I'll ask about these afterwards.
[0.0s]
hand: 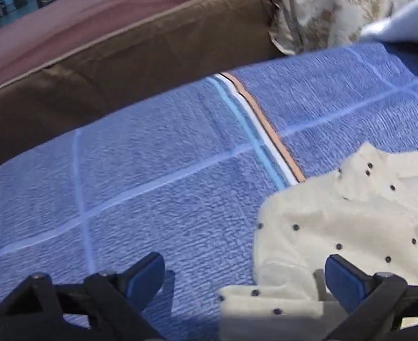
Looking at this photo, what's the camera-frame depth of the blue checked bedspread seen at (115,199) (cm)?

22.5

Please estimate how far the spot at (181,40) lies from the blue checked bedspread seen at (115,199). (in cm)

56.7

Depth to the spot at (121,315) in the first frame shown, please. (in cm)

7.3

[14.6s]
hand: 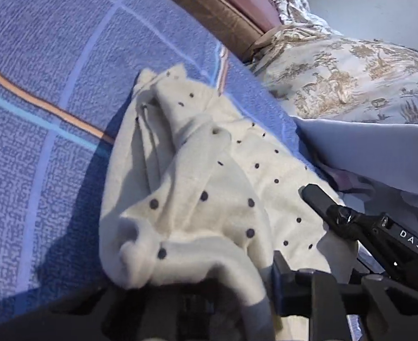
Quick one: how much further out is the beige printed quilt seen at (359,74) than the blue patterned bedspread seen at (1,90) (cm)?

63.8

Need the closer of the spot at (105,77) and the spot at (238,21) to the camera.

spot at (105,77)

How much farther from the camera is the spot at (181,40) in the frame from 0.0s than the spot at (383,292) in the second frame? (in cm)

61.1

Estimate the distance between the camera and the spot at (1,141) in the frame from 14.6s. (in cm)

14.3

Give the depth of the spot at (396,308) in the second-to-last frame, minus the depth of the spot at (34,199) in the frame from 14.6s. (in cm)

-7.8

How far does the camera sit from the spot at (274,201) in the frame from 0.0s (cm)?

19.4

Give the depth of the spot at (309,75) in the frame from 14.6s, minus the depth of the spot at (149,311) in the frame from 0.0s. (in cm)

65.5

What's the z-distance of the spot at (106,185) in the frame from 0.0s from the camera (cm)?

23.5

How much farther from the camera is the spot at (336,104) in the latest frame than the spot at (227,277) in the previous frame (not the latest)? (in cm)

61.7

